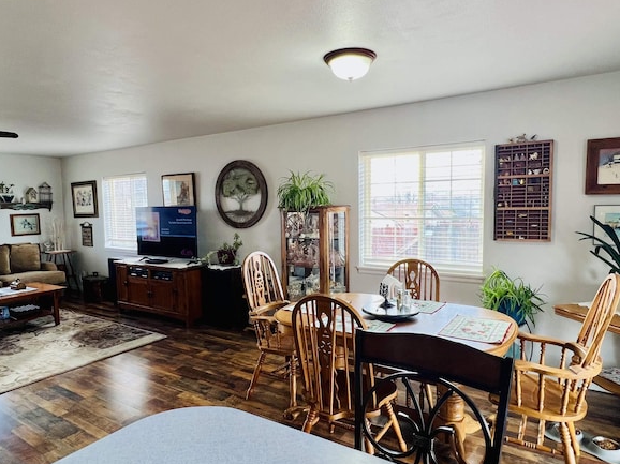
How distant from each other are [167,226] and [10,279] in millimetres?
2491

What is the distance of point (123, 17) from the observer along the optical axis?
6.61ft

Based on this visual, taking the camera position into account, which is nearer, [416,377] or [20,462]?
[416,377]

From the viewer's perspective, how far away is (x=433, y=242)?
390 cm

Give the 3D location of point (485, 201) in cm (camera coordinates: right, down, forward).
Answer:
(155, -26, 359)

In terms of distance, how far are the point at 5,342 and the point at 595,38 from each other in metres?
6.00

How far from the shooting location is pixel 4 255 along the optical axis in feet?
19.6

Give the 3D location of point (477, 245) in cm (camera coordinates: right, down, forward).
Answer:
(153, 13, 369)

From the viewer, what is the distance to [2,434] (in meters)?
2.63

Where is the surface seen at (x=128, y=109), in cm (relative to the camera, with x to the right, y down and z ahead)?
(-176, -118, 386)

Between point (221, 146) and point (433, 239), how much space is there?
295cm

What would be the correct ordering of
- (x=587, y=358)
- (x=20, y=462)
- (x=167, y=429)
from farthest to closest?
(x=20, y=462)
(x=587, y=358)
(x=167, y=429)

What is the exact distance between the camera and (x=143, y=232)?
19.0 ft

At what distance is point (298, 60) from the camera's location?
8.71 ft

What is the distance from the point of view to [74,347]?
4.23 meters

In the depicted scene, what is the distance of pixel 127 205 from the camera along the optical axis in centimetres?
647

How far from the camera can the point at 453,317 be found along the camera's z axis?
98.8 inches

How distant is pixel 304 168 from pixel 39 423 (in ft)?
10.8

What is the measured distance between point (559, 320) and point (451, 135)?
1.82 metres

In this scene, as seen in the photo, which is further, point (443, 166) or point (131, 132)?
point (131, 132)

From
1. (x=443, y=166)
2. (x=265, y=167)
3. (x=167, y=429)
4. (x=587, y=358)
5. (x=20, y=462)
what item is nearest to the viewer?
(x=167, y=429)

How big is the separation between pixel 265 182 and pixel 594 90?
3.26 m

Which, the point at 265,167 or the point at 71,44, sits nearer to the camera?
the point at 71,44
